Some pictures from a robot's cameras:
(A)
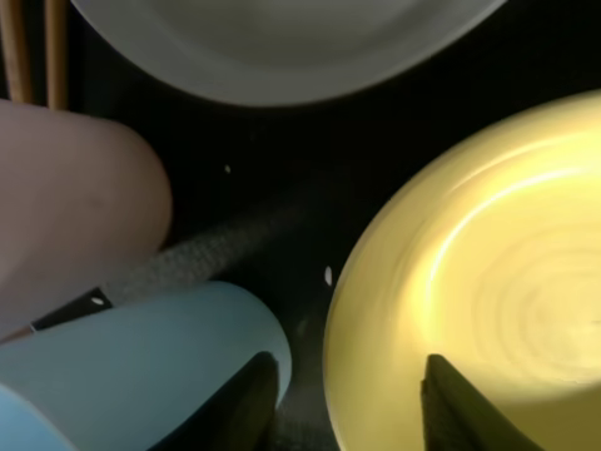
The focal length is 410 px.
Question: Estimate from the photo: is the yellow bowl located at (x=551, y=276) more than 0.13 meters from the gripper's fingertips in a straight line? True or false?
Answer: False

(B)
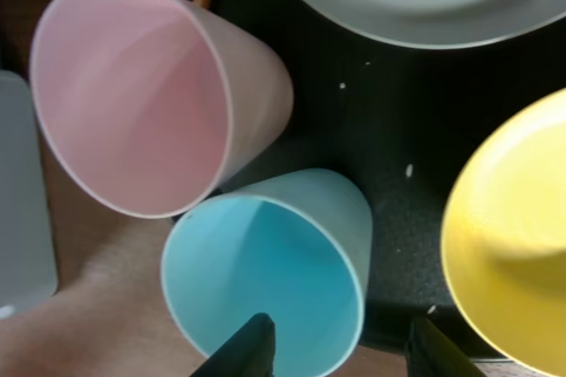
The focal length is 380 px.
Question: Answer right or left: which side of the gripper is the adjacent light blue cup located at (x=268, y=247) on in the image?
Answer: Left

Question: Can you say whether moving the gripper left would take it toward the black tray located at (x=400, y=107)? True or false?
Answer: False

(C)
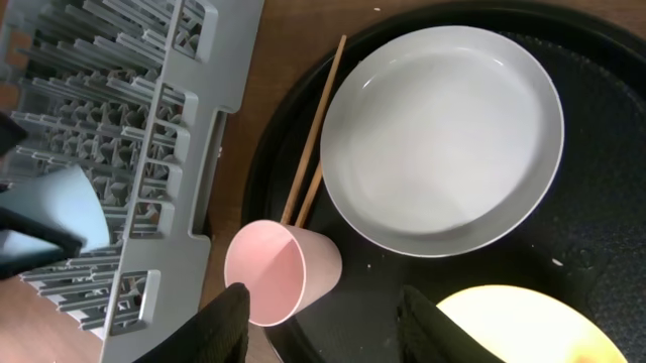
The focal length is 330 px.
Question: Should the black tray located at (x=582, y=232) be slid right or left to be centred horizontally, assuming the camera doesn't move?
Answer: Left

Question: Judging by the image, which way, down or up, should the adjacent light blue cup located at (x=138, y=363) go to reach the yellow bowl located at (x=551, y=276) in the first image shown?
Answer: Up

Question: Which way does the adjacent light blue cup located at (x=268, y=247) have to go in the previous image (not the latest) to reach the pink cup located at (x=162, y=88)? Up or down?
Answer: Up

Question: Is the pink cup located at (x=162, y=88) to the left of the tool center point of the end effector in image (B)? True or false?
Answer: True

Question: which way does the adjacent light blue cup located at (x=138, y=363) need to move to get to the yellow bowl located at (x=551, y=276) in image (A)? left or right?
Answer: Right

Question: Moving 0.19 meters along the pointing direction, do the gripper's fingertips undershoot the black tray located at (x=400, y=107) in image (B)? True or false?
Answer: False

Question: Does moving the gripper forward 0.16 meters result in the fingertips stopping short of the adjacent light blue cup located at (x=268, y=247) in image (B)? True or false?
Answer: False

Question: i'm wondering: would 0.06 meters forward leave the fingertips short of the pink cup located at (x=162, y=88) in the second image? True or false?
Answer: True

